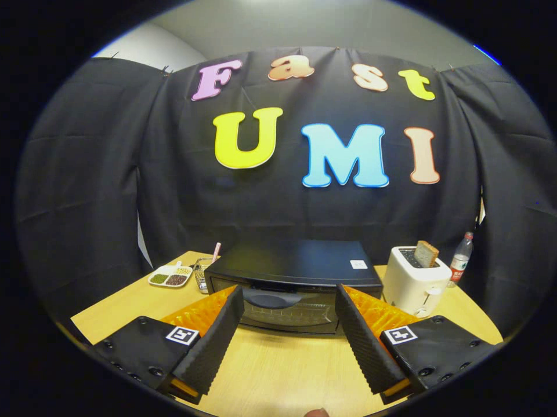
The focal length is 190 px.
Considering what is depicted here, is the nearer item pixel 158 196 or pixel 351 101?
pixel 351 101

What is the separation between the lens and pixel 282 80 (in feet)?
2.524

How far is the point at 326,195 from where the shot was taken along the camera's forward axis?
2.578 ft

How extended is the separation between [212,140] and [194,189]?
0.294 metres

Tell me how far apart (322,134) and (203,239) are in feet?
2.662

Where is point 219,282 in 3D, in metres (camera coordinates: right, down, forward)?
(-0.108, 0.152, 0.307)

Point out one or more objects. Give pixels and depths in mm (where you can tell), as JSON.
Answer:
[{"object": "water bottle", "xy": [460, 259]}, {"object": "dark handle", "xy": [269, 300], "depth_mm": 260}, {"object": "glass", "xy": [201, 272]}, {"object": "white divided dish", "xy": [170, 276], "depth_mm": 540}, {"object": "black toaster oven", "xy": [294, 278], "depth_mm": 292}, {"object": "wooden table", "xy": [277, 370]}]

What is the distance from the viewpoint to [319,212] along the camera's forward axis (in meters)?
0.798

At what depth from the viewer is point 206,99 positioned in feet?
2.802

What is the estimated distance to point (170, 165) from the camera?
0.903m

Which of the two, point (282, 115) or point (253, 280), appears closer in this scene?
point (253, 280)

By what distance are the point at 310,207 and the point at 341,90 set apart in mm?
691

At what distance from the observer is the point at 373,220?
758 mm

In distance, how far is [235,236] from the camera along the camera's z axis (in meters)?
0.878

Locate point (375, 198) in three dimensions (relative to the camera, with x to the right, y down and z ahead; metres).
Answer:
(0.419, -0.051, 0.748)

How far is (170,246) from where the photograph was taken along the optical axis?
94.3cm

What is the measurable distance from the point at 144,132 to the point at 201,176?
666 millimetres

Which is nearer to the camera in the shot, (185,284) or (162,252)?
(185,284)
